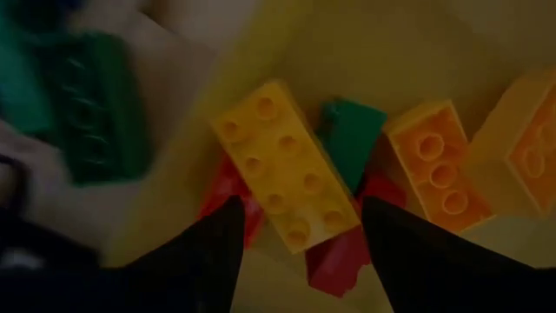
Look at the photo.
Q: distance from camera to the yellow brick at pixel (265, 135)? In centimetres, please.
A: I'd estimate 10.7 centimetres.
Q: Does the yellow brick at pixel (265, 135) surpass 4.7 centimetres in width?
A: No
